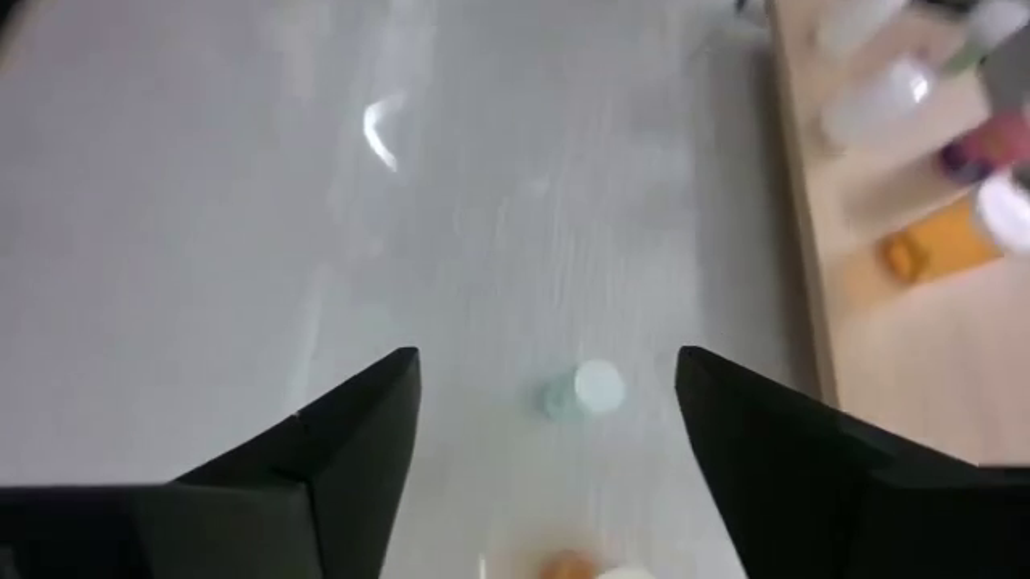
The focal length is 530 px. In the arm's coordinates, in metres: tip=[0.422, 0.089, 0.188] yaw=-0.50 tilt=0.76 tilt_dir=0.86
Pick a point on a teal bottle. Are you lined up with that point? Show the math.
Teal bottle: at (583, 391)
Where the gripper would land if it went straight down: (461, 449)
Gap right in the picture ≈ 0.051 m
Gap up in the picture ≈ 0.022 m
Picture right, in the arm's axes = (cos(yaw), sin(yaw)) = (cos(-0.50), sin(-0.50)) = (0.878, -0.479)
Picture up, in the arm's axes = (-sin(yaw), cos(yaw)) = (0.479, 0.878)
Move = gap right × picture right + gap up × picture up = 0.051 × (0.878, -0.479) + 0.022 × (0.479, 0.878) = (0.055, -0.005) m
Target = tip + move = (0.422, 0.089) + (0.055, -0.005) = (0.477, 0.084) m
Length of the move = √(0.055² + (-0.005)²) = 0.055 m
Lined up (within 0.02 m)? 0.055 ≥ 0.02, so no
